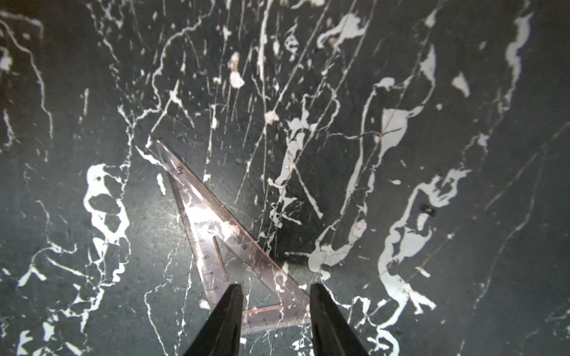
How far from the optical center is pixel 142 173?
111mm

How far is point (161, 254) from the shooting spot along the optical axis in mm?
121

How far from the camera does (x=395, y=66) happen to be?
0.319ft

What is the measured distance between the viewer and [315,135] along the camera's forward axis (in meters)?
0.105

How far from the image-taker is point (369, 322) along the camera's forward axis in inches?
5.04

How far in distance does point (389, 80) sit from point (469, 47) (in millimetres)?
38

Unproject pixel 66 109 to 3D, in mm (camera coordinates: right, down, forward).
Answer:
(-111, -35, 105)

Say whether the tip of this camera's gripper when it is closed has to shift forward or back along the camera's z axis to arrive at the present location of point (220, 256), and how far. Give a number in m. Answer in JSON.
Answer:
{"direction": "forward", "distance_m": 0.024}

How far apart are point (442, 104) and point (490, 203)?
6.1 cm

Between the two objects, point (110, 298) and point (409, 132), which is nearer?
point (409, 132)

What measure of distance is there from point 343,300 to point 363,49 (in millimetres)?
133

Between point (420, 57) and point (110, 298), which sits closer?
point (420, 57)

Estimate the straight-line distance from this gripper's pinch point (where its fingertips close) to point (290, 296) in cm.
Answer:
3.4

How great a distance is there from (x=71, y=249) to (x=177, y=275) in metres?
0.065

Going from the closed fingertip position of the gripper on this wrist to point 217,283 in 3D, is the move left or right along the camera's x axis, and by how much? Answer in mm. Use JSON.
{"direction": "left", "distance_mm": 37}

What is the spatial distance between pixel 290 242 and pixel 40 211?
147 mm

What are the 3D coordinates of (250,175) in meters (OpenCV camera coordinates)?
(-0.014, -0.003, 0.110)

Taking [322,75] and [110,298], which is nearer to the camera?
[322,75]

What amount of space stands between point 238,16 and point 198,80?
0.033 meters

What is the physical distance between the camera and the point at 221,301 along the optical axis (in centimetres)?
8.0

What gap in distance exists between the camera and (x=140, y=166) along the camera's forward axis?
0.110 metres

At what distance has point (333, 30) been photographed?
94mm

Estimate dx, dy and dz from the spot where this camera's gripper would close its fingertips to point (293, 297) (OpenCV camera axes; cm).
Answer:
(1.0, 1.7, 2.9)

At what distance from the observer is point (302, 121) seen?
0.339ft

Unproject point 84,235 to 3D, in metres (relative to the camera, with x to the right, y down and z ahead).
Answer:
(-0.115, 0.031, 0.119)
